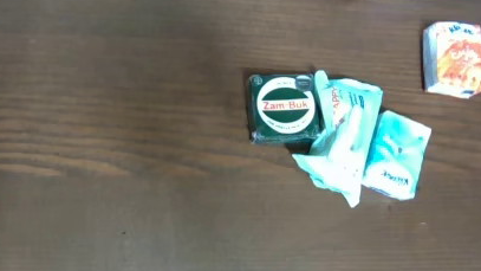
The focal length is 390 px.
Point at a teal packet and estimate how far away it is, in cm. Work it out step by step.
Pixel: (401, 140)
Opposite edges: (387, 195), (406, 118)
Size in pixels = √((406 - 387)² + (195 - 118)²) = 79 px
Real size ≈ 7.8 cm
Depth = focal length × real size / size in pixels = 390 × 7.8 / 79 = 38.5 cm
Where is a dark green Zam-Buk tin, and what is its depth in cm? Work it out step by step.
Pixel: (285, 118)
Opposite edges: (249, 108), (317, 108)
Size in pixels = 317 - 249 = 68 px
Real size ≈ 6.4 cm
Depth = focal length × real size / size in pixels = 390 × 6.4 / 68 = 36.7 cm
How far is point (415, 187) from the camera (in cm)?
35.9
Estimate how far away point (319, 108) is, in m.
0.362
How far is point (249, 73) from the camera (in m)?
0.391
